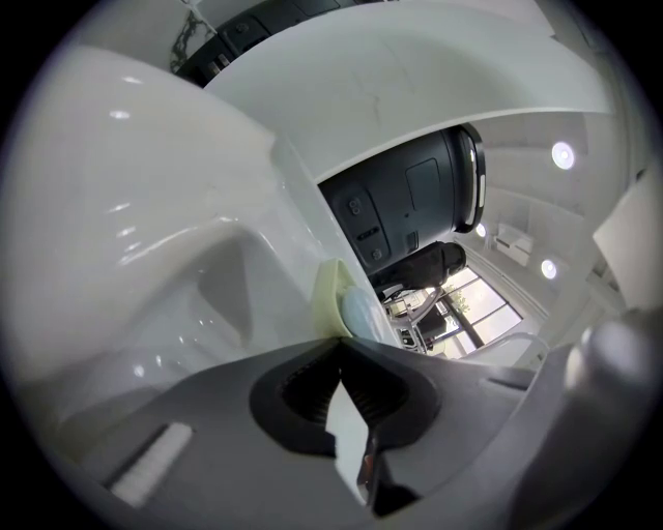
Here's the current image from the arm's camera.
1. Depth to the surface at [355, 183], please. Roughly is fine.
Estimated at 429 millimeters.
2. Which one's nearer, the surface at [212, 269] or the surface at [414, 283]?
The surface at [212, 269] is in front.
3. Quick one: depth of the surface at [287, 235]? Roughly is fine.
Looks like 117 millimeters.
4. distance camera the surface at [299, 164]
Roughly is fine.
Approximately 144 millimeters.
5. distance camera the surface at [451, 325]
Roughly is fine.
I'd estimate 3869 millimeters.
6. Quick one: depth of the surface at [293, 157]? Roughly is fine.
Looks like 139 millimeters.
